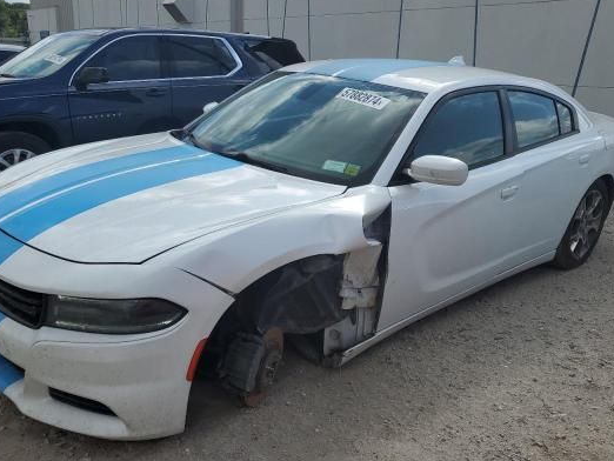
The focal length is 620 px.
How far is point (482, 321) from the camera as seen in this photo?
12.9 ft

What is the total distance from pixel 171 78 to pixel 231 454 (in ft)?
15.8

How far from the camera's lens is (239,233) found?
2459mm

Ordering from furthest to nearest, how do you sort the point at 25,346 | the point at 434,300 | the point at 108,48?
the point at 108,48 → the point at 434,300 → the point at 25,346

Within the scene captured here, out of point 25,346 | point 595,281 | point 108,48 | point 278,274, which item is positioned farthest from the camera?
point 108,48

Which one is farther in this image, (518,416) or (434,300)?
(434,300)

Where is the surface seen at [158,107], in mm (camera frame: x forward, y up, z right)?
(6314, 1251, -1515)

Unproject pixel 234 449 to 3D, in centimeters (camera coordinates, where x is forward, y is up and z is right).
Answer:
(254, -90, -30)

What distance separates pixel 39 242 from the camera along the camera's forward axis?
2412 millimetres

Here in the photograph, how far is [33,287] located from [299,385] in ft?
4.49

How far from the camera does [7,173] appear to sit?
3.36 metres

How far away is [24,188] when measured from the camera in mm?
2958

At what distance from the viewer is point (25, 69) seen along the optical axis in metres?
5.97

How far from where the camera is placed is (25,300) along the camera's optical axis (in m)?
2.31

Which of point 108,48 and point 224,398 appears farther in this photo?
point 108,48

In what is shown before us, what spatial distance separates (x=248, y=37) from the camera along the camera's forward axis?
731 cm

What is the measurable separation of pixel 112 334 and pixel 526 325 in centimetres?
268

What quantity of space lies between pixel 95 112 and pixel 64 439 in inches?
160

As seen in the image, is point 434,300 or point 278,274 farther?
point 434,300

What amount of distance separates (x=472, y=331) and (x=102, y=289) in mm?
2377

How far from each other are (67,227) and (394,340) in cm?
194

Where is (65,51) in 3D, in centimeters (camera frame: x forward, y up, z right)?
(607, 176, -238)

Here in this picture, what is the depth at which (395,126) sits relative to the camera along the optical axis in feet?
10.7
